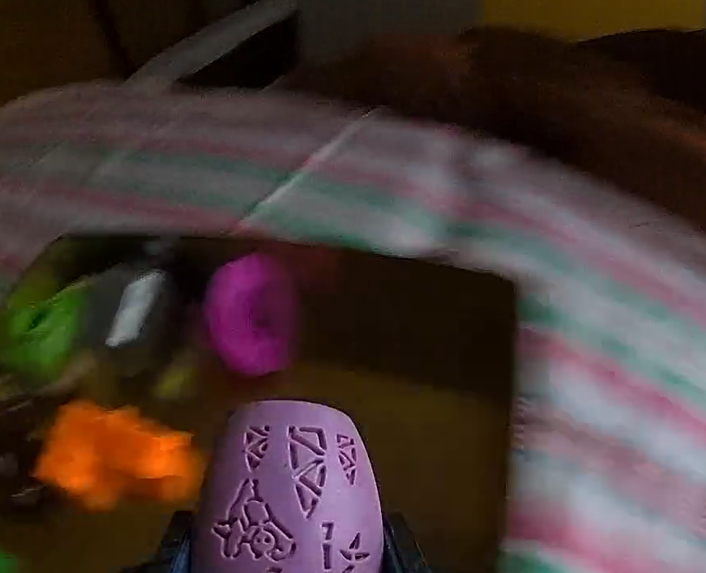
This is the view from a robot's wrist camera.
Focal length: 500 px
[request] depth of pixel (494, 434)
[a] 14.3 centimetres [b] 21.8 centimetres
[reply] b
[request] depth of pixel (126, 509)
[a] 20.2 centimetres [b] 10.3 centimetres
[reply] a
[request] depth of pixel (661, 361)
[a] 12.3 centimetres [b] 3.0 centimetres [c] 24.6 centimetres [d] 6.1 centimetres
[reply] c
[request] depth of pixel (29, 201)
[a] 89.7 centimetres [b] 42.2 centimetres
[reply] b
[request] depth of pixel (571, 262)
[a] 96.4 centimetres [b] 53.4 centimetres [c] 29.6 centimetres [d] 174.0 centimetres
[reply] c
[request] depth of pixel (305, 352)
[a] 25.8 centimetres [b] 48.1 centimetres [c] 13.9 centimetres
[reply] a
[request] So how far is pixel (661, 361) from pixel (29, 201)?
[a] 54.2 centimetres [b] 30.4 centimetres [c] 17.0 centimetres
[reply] a
